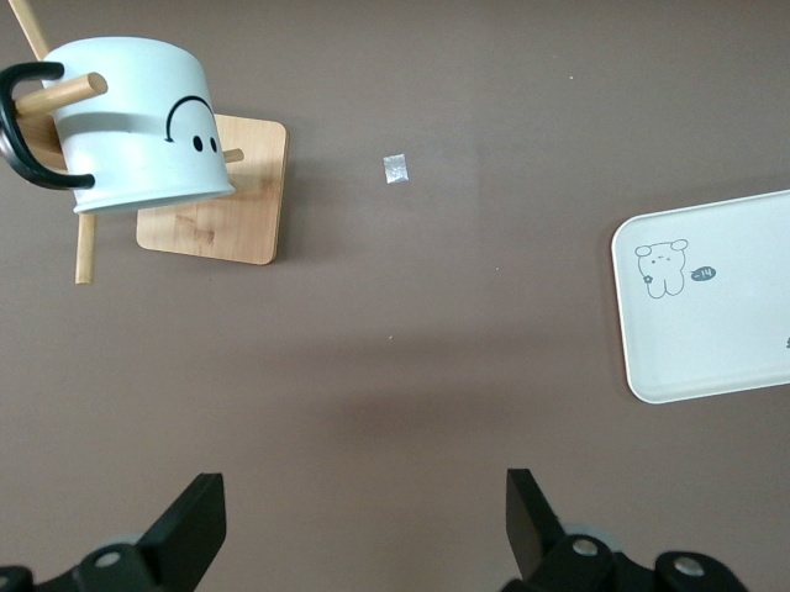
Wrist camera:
**Question:** Which border of the image, left or right, is farther from the wooden block at 235,227?
**Answer:** Right

**Question:** If the gripper pulled the cup at 141,147 sideways toward itself, which way would the cup at 141,147 slide, right or left, from the camera's view?
**Answer:** Right

